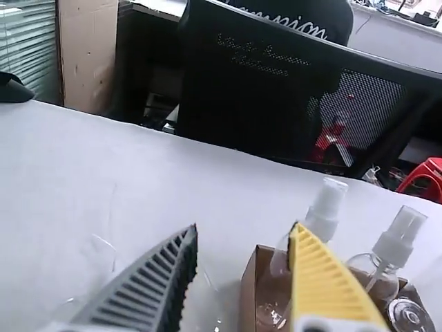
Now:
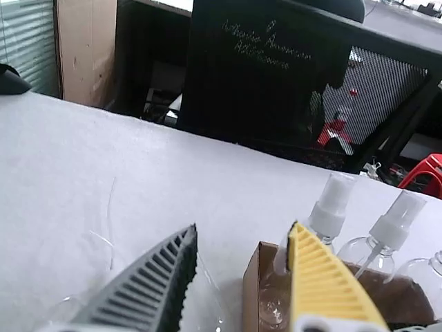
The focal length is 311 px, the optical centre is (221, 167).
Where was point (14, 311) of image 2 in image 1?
[17, 312]
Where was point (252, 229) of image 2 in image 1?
[250, 233]
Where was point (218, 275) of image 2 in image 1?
[216, 278]
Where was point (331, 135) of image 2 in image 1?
[330, 140]
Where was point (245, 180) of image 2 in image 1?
[243, 185]
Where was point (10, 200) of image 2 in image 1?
[13, 205]
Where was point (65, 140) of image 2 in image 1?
[67, 146]
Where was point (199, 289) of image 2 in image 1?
[198, 290]
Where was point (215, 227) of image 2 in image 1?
[214, 231]
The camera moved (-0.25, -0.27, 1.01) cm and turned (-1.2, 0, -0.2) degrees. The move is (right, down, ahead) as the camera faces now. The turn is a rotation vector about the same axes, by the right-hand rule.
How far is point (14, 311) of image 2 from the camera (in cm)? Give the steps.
Match in image 1: (17, 312)
Lens distortion: small
With the camera's turn undone = (17, 312) rotated by (1.2, 0, 0.2) degrees = (18, 303)
Shift in y = 303 - 311 = -8 px, too small to triangulate
Depth ≈ 28.2 cm
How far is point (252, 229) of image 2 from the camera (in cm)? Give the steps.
Match in image 1: (250, 233)
Lens distortion: small
With the camera's turn undone = (250, 233) rotated by (1.2, 0, 0.2) degrees = (250, 226)
Shift in y = 226 - 229 = -3 px, too small to triangulate
Depth ≈ 44.0 cm
